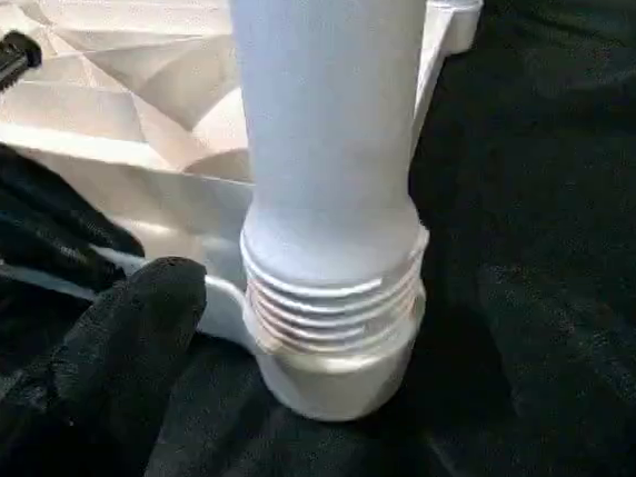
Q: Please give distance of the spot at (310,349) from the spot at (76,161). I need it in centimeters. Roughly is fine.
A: 14 centimeters.
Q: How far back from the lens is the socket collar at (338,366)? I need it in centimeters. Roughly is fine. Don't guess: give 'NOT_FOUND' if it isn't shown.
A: 12 centimeters.
